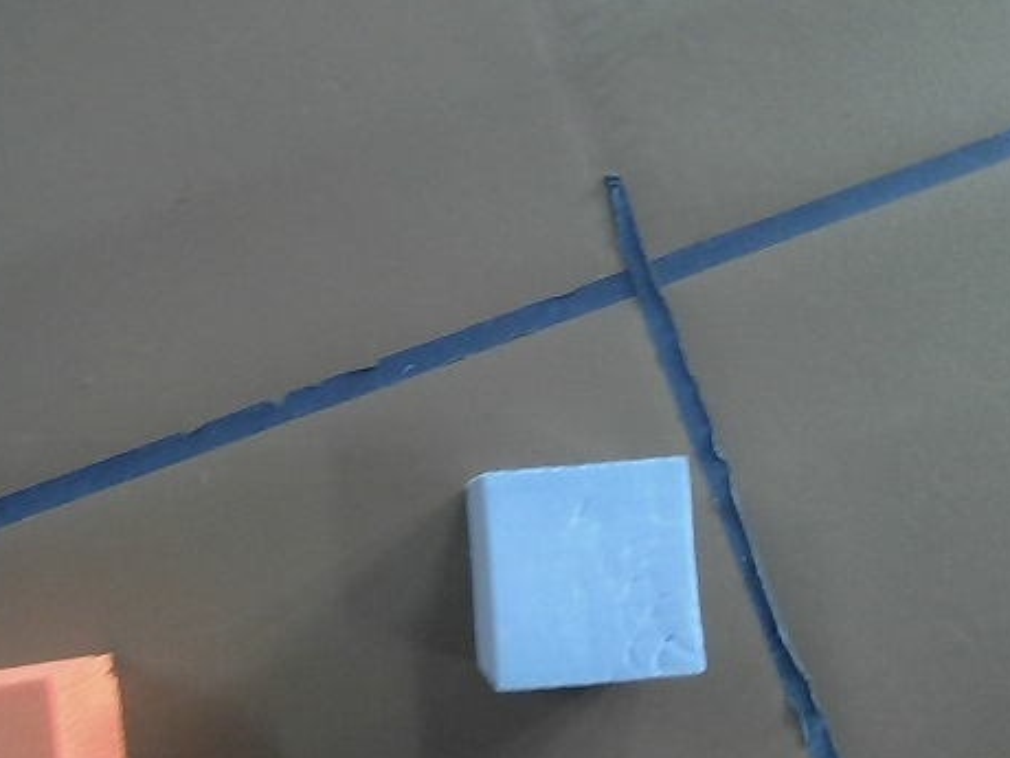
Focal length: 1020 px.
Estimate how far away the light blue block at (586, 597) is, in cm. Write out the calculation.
True span: about 6.1 cm
Endpoints: (576, 467), (593, 684)
Span in the image = sqrt((593 - 576)^2 + (684 - 467)^2) = 218 px
Depth = focal length * true span / span in the image = 1020 * 6.1 / 218 = 28.5 cm
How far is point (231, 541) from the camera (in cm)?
34.7
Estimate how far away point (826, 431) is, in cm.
35.2
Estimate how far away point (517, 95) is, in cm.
35.9
